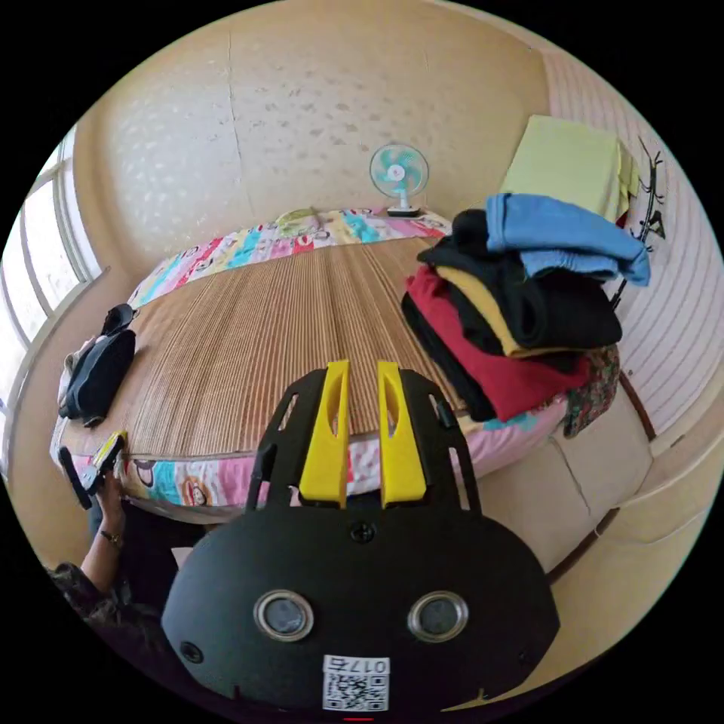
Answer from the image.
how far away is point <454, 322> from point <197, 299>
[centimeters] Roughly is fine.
89 cm

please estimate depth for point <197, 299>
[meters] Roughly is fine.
0.66 m

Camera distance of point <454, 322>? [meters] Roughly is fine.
0.35 m

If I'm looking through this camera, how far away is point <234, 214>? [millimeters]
1136 mm

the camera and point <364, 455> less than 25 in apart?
yes

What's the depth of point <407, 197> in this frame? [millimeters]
1078 mm

